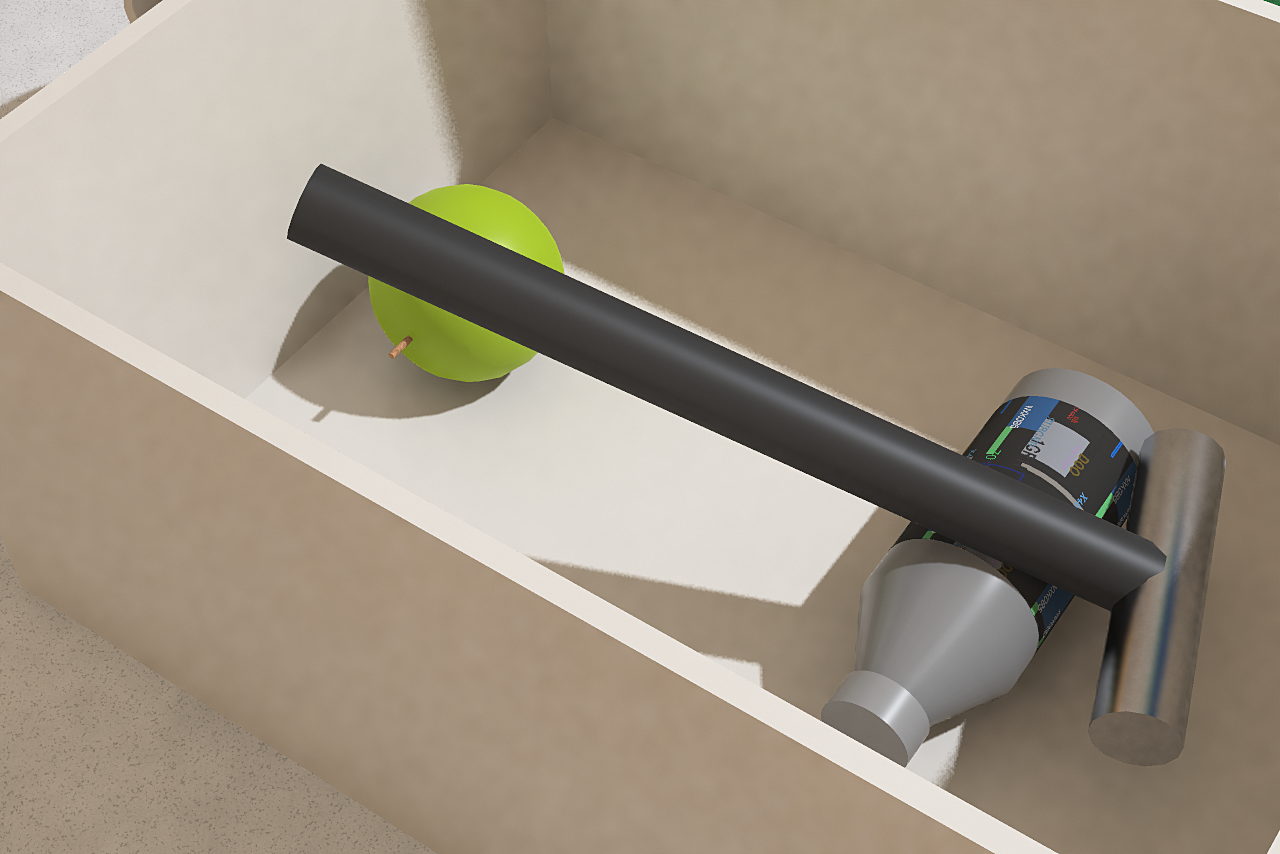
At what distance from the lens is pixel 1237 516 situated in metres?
0.685

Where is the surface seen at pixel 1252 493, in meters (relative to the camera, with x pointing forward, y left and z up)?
(0.691, -0.212, -0.023)

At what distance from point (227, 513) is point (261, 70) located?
0.183m

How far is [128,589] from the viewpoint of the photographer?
2.024 feet

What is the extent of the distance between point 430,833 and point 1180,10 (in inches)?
13.32

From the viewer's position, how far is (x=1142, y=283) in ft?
2.277

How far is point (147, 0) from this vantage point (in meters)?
0.765

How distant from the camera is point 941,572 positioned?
0.602 meters

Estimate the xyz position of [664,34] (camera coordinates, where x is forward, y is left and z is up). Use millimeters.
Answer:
(755, -9, 148)

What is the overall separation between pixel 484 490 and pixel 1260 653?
0.265m

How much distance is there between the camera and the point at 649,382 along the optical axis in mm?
589

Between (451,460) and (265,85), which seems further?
(451,460)

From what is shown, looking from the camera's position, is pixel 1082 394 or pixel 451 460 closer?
pixel 1082 394

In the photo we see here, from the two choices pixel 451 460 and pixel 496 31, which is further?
pixel 496 31

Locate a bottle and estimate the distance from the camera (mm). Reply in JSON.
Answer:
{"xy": [972, 603], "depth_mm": 597}

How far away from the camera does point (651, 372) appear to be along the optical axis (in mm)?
587

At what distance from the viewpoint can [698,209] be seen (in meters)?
0.789

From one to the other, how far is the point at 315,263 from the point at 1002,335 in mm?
254
